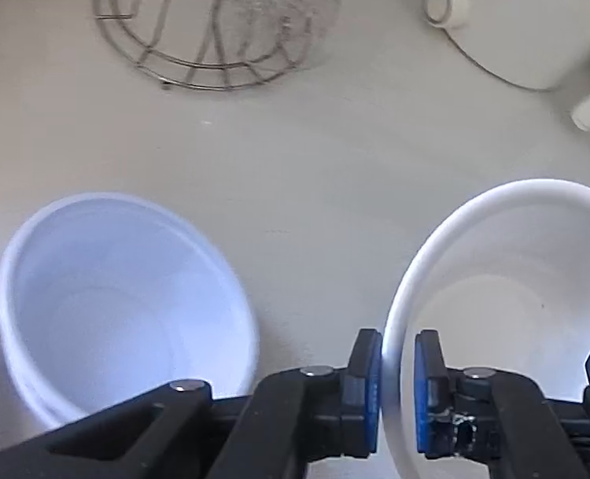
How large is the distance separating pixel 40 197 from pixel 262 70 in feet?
0.580

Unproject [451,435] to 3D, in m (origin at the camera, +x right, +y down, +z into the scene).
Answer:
(0.028, 0.037, 0.105)

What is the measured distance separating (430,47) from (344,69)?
93 millimetres

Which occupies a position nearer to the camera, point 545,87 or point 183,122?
point 183,122

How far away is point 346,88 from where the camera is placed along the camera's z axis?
42.2cm

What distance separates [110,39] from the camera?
0.376m

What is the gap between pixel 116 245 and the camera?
0.290 m

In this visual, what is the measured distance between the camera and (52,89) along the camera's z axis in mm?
352

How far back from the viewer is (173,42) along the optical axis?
1.280 ft

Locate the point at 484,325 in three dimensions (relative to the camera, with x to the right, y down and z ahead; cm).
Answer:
(6.3, 2.9, 19.1)

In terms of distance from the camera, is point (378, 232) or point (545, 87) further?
point (545, 87)

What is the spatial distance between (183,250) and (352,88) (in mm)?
200

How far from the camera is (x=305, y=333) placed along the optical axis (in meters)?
0.338

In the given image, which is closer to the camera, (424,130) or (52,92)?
(52,92)

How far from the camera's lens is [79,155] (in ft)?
1.119

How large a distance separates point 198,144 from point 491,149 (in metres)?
0.227

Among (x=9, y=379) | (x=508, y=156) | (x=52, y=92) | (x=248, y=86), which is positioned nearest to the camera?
(x=9, y=379)

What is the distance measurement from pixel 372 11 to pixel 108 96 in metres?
0.234

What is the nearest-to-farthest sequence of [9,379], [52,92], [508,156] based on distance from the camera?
1. [9,379]
2. [52,92]
3. [508,156]

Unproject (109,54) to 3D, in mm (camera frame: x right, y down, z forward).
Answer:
(-130, -122, 374)

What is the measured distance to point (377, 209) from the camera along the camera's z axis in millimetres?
387

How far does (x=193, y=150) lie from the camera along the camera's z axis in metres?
0.365

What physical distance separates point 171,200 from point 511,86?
0.316 metres
